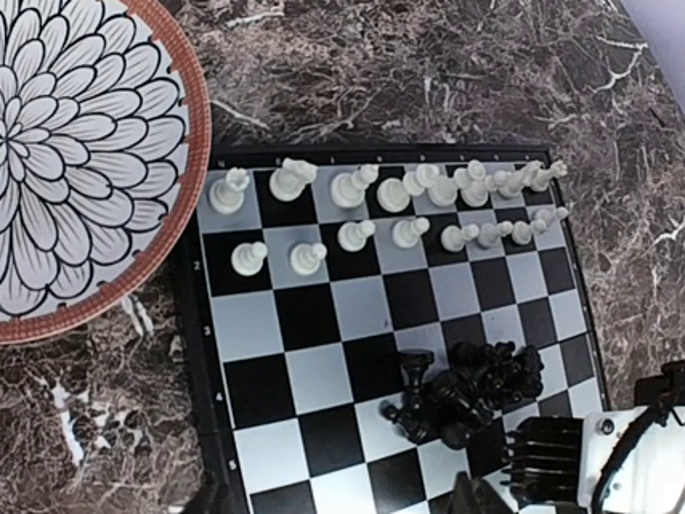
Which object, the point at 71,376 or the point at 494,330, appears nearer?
the point at 71,376

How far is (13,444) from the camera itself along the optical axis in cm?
21.6

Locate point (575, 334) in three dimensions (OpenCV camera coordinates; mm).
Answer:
(161, 56, 359)

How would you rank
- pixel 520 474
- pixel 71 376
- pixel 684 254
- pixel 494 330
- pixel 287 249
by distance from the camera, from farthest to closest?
1. pixel 684 254
2. pixel 494 330
3. pixel 287 249
4. pixel 71 376
5. pixel 520 474

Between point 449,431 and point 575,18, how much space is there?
1.434ft

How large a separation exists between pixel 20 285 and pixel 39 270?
1.2 cm

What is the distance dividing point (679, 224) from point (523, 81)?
0.758 feet

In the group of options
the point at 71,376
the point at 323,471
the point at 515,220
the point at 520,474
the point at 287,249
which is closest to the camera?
the point at 520,474

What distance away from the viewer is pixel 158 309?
26.2 cm

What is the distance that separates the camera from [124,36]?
0.263 meters

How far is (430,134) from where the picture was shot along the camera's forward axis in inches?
14.40

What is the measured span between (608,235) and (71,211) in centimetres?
39.9

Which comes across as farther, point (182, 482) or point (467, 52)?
point (467, 52)

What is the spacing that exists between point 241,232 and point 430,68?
0.202 meters

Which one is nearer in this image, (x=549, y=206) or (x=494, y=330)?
(x=494, y=330)

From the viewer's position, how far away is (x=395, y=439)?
28.2 cm

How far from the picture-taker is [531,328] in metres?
0.341

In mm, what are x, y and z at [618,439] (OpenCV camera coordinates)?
(103, 69, 182)

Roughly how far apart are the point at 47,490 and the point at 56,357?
0.065m

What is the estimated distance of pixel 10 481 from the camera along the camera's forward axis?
0.211 metres

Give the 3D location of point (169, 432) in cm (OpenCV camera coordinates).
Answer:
(-8.3, 8.6, 25.0)

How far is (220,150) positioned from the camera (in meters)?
0.279

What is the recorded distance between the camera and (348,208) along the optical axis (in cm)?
30.2
